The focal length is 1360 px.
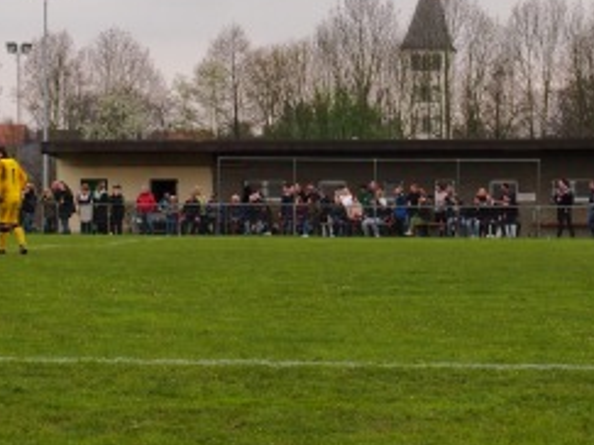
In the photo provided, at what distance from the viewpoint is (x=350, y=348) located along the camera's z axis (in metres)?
10.6

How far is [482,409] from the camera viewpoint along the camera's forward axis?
7983 mm

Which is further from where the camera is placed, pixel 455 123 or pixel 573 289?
pixel 455 123

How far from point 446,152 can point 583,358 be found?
39.6 metres

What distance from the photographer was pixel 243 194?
48.4 m

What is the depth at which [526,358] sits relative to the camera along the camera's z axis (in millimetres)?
10059

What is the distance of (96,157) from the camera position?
52.6 metres

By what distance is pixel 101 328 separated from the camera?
12.0m

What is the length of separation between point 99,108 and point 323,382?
69.9m

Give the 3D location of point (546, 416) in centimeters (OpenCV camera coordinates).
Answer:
(142, 111, 773)

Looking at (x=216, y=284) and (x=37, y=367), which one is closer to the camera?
(x=37, y=367)

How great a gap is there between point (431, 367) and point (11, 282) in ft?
29.3

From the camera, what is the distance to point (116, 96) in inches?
3056

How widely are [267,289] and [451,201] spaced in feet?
85.0

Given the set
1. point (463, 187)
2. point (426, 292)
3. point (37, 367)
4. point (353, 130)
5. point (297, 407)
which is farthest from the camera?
point (353, 130)

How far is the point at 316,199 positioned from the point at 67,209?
7.84 meters

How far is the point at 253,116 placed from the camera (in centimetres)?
7647

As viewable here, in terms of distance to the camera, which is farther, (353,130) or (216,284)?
(353,130)

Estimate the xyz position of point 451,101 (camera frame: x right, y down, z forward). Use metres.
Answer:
(8.11, -6.37, 71.22)

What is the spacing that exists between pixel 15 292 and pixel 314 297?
11.2 feet

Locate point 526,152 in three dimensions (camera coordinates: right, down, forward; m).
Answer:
(8.50, -2.57, 49.90)

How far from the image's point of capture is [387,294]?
15.4 metres

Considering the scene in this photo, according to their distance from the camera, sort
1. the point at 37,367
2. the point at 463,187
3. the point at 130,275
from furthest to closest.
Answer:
the point at 463,187
the point at 130,275
the point at 37,367
